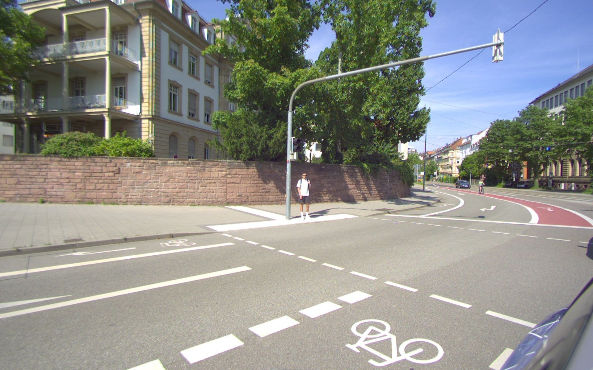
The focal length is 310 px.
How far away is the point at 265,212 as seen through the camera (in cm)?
1369

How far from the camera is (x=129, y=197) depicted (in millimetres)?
14760

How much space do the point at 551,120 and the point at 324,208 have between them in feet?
196

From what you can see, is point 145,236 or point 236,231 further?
point 236,231

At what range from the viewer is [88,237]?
7543mm

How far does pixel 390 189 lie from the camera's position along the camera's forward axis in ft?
77.6

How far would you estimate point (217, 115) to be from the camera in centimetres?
1737

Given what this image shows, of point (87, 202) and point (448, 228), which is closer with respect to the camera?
point (448, 228)

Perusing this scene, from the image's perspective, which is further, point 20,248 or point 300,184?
point 300,184

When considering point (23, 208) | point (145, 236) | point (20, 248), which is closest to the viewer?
point (20, 248)

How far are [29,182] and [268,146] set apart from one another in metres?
11.3

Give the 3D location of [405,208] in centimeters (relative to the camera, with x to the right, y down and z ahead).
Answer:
(631, 147, 1709)

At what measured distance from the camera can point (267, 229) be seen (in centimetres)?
970

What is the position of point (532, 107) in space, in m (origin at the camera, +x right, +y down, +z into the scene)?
(44.71, -13.21, 57.01)

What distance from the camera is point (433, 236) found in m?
8.63

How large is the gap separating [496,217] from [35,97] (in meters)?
39.5

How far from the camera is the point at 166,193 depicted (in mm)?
15117

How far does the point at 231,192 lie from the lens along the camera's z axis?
16.1m

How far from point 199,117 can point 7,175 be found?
807 inches

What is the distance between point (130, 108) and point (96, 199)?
15160mm

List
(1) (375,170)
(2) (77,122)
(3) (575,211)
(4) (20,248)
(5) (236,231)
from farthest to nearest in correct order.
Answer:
(2) (77,122)
(1) (375,170)
(3) (575,211)
(5) (236,231)
(4) (20,248)

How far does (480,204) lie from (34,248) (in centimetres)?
2312

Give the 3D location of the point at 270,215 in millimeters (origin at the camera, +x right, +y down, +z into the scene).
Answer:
(-938, 1386, 12842)
